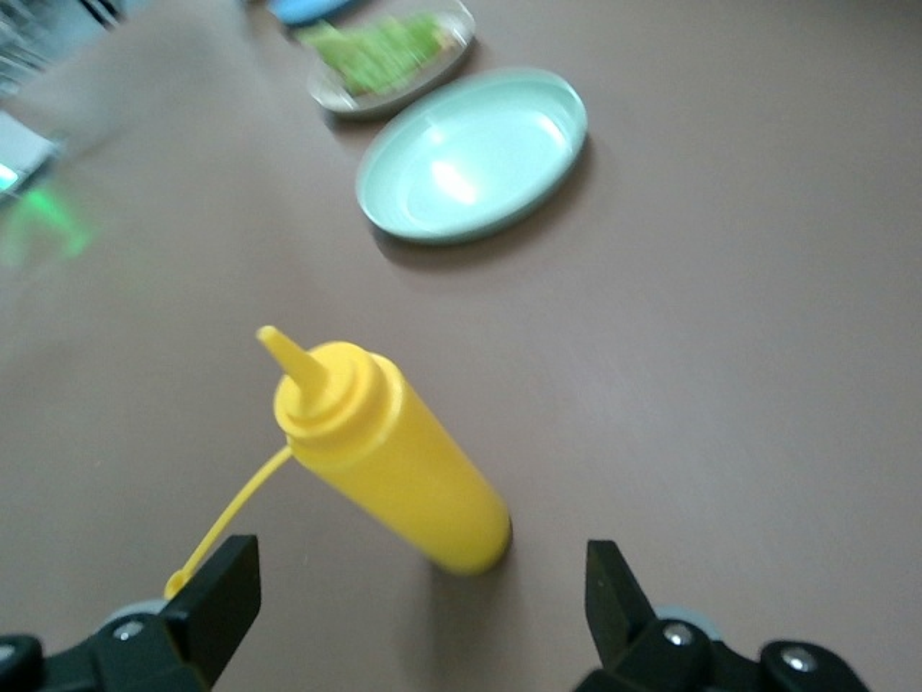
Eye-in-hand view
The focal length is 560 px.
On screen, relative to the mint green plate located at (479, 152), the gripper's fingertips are lower.
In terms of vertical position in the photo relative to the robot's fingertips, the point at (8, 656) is further down.
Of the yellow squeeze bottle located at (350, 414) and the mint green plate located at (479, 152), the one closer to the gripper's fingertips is the yellow squeeze bottle.
